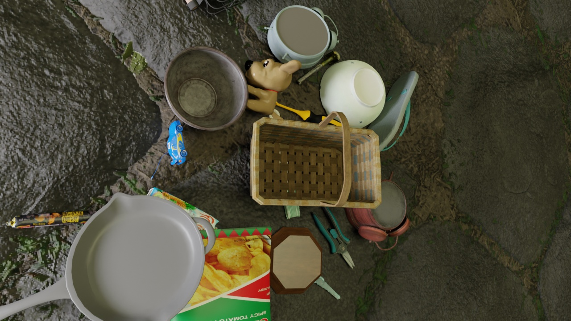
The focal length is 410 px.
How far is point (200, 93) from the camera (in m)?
0.678
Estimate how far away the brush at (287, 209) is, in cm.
80.3
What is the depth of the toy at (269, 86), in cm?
76.1
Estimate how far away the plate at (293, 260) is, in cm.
76.8
